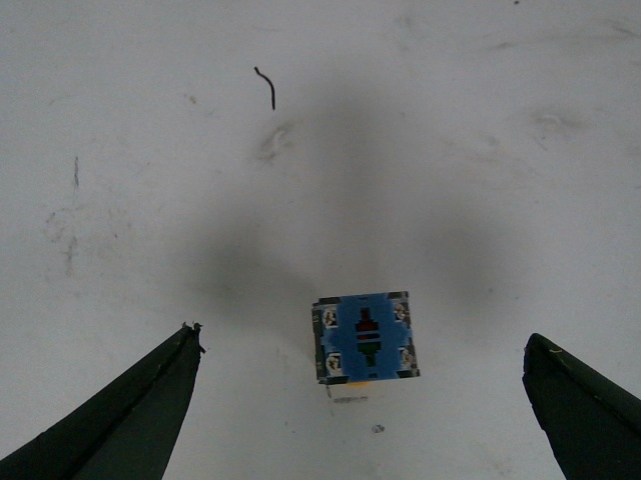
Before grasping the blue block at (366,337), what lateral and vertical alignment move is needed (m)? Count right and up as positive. (+0.006, -0.025)
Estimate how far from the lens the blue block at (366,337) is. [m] 0.135
